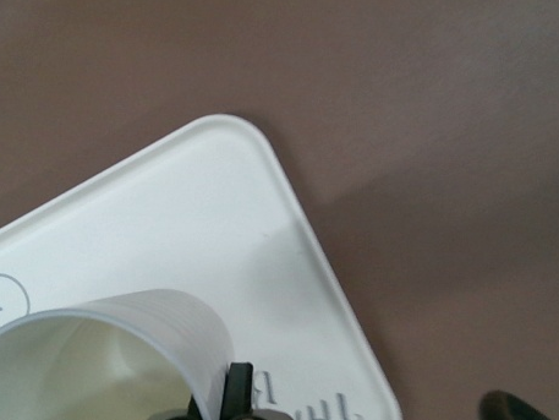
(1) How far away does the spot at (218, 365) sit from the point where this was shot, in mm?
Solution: Roughly 155 millimeters from the viewpoint.
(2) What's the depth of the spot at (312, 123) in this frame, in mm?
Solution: Its depth is about 273 millimeters.
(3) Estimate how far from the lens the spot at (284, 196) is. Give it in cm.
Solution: It's 27.3 centimeters away.
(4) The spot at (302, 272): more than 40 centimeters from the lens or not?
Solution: Nope
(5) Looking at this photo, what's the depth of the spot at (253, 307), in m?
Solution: Maybe 0.278 meters.
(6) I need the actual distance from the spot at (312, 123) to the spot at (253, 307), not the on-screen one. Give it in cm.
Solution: Somewhere around 11.3 centimeters.
